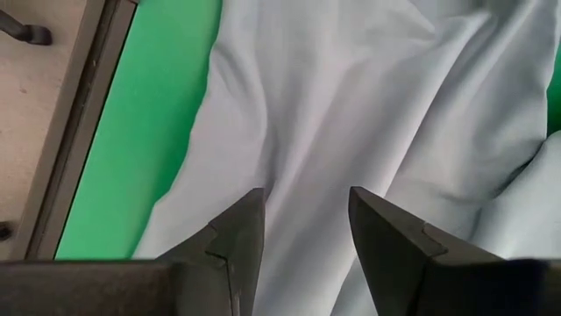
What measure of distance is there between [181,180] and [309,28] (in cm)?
12.2

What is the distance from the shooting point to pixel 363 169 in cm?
19.5

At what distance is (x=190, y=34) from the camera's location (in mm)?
156

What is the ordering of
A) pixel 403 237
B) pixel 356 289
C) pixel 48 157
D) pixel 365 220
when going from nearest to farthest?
1. pixel 403 237
2. pixel 365 220
3. pixel 48 157
4. pixel 356 289

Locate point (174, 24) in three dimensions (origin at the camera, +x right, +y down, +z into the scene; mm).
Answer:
(-56, -72, 152)

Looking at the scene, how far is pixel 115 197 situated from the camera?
0.165m

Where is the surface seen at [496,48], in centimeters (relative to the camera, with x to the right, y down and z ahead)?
(15.5, -7.9, 20.3)

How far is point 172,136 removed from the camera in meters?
0.166

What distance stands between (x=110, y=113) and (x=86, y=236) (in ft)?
0.242

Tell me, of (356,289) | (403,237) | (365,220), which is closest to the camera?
(403,237)

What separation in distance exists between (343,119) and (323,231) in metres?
0.077

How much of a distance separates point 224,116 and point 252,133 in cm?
2.0

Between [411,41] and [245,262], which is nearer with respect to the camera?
[245,262]

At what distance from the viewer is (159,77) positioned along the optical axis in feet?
0.511

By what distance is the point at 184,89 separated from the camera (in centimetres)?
16.2

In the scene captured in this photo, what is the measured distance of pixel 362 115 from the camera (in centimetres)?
19.8

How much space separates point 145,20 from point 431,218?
0.225m

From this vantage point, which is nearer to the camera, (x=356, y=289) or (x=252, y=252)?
(x=252, y=252)

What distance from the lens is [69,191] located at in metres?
0.156

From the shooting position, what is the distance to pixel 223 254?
0.060 metres

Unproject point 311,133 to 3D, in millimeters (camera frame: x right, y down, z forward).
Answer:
(21, -17, 194)

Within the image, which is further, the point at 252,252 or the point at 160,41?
the point at 160,41

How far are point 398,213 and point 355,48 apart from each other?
141 millimetres
